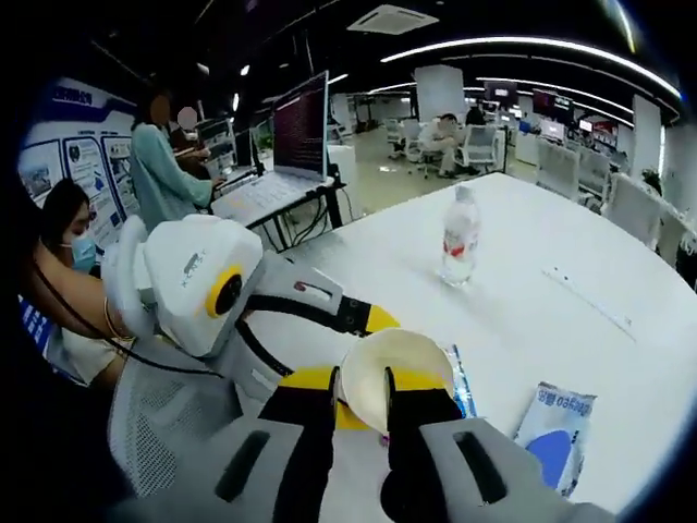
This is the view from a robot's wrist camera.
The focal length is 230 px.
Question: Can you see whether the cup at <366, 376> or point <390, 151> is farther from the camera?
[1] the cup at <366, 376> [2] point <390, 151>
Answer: 2

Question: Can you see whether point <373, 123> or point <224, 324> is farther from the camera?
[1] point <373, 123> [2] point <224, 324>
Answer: 1

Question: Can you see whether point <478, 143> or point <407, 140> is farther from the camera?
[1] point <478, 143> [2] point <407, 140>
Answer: 2

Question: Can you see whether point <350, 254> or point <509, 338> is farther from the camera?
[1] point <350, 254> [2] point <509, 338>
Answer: 1

